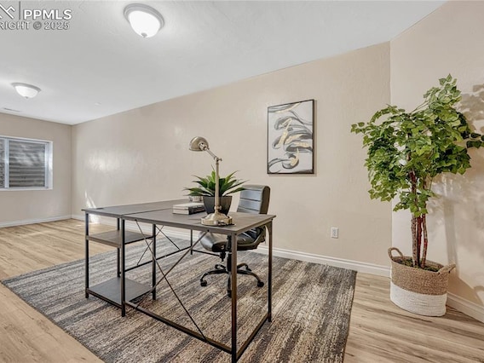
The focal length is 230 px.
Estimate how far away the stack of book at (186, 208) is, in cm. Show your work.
Endpoints: (172, 211), (204, 206)
Actual size ~ 24.9 cm
Size in pixels = sqrt((204 - 172)**2 + (211 - 206)**2) = 32 px
Depth = focal length * actual size / size in pixels = 230 * 24.9 / 32 = 179.0 cm
